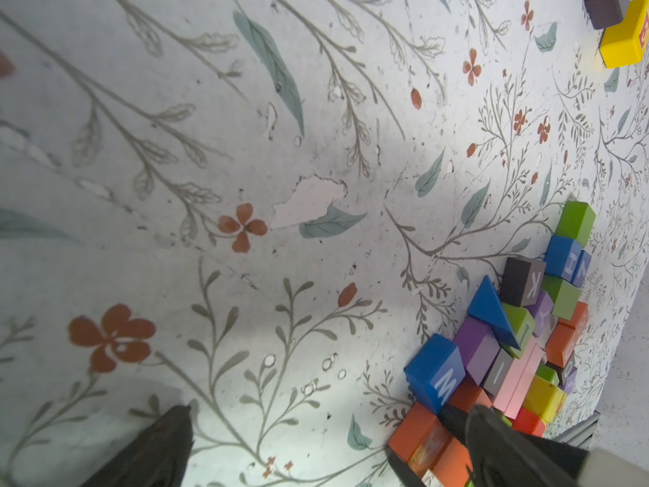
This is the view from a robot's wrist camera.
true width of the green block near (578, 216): 1.1 in
